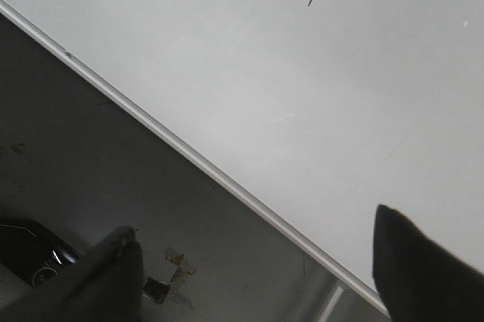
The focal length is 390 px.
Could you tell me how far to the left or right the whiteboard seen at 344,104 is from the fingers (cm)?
right 7.9 cm
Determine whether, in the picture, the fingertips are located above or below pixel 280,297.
above
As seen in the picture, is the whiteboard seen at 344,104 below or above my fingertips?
above
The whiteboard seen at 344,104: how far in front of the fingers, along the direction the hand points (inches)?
around 10.0 in
